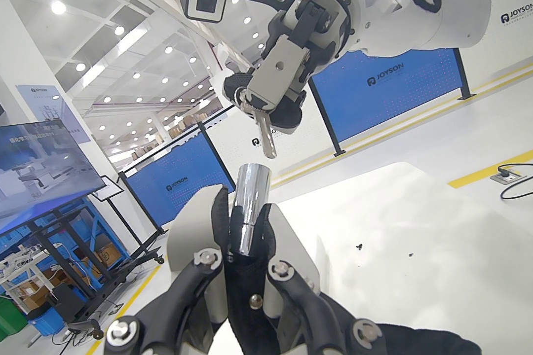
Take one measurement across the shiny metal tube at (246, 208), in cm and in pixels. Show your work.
Actual size ≈ 1.4 cm
Edges: (233, 207), (260, 210)
Size in the image = √((260 - 233)² + (210 - 207)²) = 27 px
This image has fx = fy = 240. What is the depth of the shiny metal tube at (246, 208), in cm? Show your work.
Depth = focal length · actual size / size in the image = 240 · 1.4 / 27 = 12.4 cm
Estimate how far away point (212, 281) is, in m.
0.09
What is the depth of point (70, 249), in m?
2.44
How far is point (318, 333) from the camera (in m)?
0.07
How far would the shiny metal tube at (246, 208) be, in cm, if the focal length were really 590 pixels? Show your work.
Depth = focal length · actual size / size in the image = 590 · 1.4 / 27 = 30.6 cm
